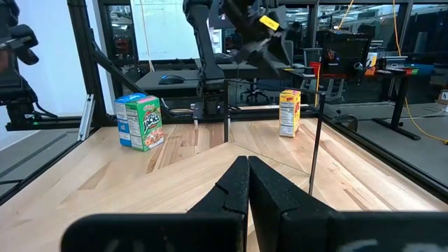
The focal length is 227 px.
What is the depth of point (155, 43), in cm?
334.1
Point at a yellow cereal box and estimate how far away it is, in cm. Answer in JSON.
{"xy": [290, 111], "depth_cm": 60.6}
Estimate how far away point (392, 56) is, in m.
2.818
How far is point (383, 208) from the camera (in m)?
0.354
